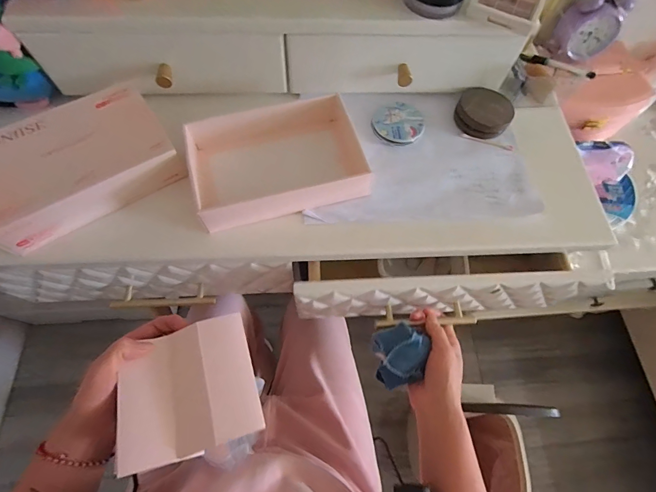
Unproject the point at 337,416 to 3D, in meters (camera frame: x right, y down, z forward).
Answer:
(0.015, 0.252, 0.511)

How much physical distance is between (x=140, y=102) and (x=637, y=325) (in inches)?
51.69

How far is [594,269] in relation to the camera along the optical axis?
55.4 centimetres

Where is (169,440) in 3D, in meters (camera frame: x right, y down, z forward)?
(-0.144, 0.177, 0.314)

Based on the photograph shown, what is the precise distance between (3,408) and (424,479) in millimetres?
1218

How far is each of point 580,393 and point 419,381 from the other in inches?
38.97

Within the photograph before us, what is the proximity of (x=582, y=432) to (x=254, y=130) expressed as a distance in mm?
1262

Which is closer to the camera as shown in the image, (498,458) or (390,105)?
(390,105)

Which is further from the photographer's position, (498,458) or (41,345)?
(41,345)

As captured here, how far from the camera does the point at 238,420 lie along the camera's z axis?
12.75 inches

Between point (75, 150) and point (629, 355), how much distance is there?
141.8cm

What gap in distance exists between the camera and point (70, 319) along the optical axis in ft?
3.581

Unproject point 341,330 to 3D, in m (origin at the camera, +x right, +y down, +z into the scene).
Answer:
(0.026, 0.167, 0.681)

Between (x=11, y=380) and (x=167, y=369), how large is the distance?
104.7cm

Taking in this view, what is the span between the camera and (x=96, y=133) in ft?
1.330

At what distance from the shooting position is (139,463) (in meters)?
0.299

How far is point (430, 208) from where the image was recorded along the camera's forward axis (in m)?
0.427

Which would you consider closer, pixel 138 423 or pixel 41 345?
pixel 138 423

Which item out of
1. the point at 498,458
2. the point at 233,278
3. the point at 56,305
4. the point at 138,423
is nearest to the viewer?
the point at 138,423

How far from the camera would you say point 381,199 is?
425mm

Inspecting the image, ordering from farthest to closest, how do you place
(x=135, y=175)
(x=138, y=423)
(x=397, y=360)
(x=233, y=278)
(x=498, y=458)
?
(x=498, y=458)
(x=233, y=278)
(x=397, y=360)
(x=135, y=175)
(x=138, y=423)

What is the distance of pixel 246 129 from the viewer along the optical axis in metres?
0.442

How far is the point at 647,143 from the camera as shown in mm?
671
